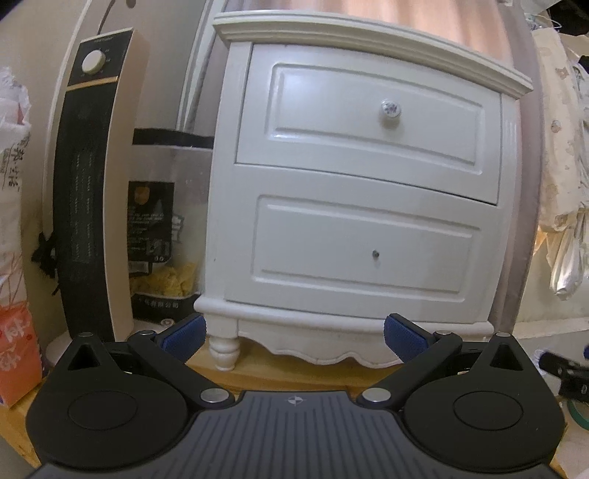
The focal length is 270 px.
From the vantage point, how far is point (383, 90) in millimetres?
324

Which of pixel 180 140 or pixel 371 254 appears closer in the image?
pixel 371 254

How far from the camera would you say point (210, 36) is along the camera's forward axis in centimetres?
70.9

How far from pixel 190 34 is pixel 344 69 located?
0.803 m

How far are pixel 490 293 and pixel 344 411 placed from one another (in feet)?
1.432

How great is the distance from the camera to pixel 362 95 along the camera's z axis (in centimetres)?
32.9

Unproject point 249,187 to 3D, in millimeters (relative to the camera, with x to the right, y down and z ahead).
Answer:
(-59, -82, 355)

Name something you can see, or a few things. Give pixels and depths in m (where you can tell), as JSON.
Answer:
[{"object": "white nightstand", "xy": [368, 177], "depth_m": 0.354}, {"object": "orange package", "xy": [16, 346]}, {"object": "round patterned knob", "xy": [390, 108], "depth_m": 0.310}, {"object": "small stud", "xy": [376, 253], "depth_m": 0.358}]

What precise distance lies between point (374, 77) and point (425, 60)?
88 millimetres

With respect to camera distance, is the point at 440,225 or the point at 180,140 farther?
the point at 180,140

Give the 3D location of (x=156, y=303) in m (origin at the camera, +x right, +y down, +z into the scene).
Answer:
(-0.294, 0.114, 0.527)

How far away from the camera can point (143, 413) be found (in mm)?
48

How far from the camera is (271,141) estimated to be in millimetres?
352

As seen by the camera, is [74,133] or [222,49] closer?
[74,133]

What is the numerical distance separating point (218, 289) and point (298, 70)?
0.335 metres

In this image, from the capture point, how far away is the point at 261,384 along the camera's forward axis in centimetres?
42.4

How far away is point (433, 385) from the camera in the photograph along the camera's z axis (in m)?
0.060

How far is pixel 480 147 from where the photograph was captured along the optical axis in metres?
0.328
